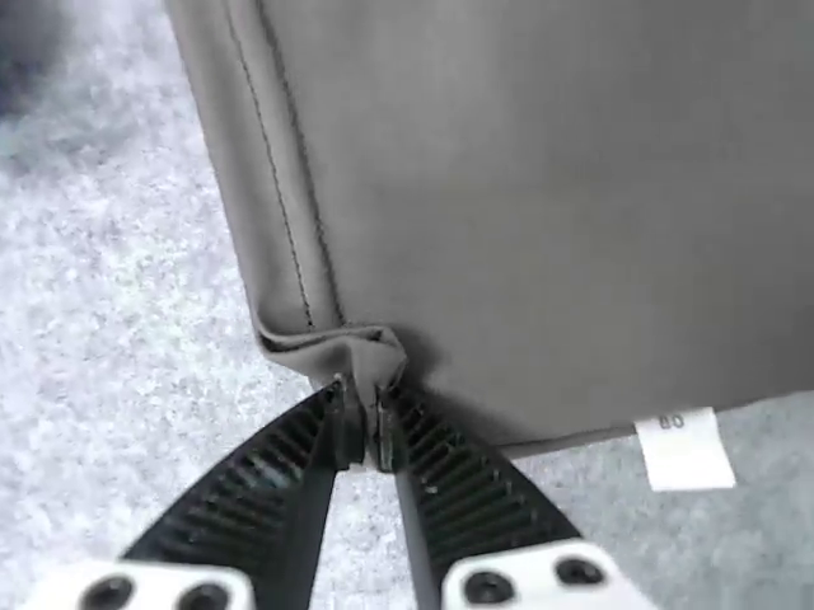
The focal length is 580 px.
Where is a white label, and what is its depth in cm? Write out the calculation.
Position in the image: (684, 447)
Opposite edges: (645, 464), (723, 445)
Size in pixels = √((723 - 645)² + (464 - 445)²) = 80 px
Physical size ≈ 1.8 cm
Distance = focal length · physical size / size in pixels = 580 · 1.8 / 80 = 13.1 cm
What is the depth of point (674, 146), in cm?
11.4
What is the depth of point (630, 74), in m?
0.112
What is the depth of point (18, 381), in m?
0.146
